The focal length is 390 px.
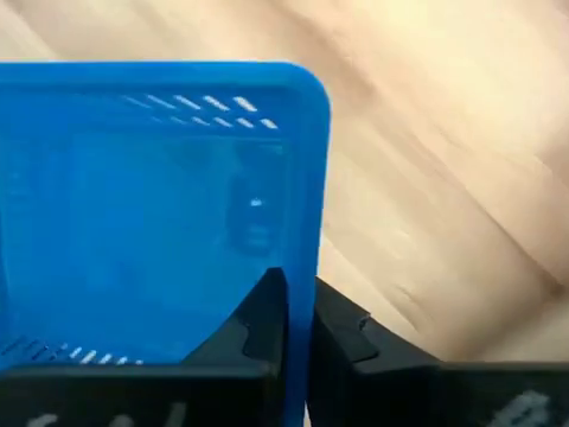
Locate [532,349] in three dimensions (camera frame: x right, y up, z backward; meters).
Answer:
(0.156, -0.086, -0.252)

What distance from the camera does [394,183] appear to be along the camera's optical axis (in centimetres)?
26.9

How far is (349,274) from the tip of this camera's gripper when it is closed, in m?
0.18

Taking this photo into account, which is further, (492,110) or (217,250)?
(492,110)

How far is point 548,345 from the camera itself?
244 millimetres

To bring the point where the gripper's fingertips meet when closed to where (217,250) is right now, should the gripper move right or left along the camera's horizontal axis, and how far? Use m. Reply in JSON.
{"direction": "left", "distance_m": 0.036}

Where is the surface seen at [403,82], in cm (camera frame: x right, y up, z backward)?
(7.7, 8.5, -25.6)

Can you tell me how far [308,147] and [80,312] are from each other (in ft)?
0.61

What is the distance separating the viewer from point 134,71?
75mm

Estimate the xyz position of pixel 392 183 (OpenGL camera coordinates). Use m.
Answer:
(0.074, 0.021, -0.269)

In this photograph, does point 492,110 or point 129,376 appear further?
point 492,110

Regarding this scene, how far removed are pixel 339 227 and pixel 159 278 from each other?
0.14m

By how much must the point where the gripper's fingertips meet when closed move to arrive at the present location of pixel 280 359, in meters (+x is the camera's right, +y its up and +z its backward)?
(-0.003, -0.004, 0.048)

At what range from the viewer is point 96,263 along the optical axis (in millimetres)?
196

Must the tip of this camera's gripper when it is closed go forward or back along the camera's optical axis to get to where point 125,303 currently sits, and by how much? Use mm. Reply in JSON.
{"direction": "forward", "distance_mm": 89}

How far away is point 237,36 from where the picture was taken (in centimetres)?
25.9

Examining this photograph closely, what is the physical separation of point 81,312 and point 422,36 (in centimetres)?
26.3

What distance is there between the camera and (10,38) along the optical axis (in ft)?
0.89

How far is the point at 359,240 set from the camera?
0.28 m

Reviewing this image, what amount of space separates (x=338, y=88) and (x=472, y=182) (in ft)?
0.36

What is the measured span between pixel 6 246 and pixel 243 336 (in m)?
0.20

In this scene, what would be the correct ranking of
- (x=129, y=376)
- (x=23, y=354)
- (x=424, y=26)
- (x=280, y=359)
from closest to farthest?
1. (x=129, y=376)
2. (x=280, y=359)
3. (x=23, y=354)
4. (x=424, y=26)

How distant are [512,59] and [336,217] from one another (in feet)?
0.48

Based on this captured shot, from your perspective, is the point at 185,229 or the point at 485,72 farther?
the point at 485,72

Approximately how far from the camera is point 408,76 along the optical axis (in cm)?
25.5

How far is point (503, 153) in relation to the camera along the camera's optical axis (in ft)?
0.85

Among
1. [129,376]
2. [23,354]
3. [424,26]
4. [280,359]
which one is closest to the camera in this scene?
[129,376]
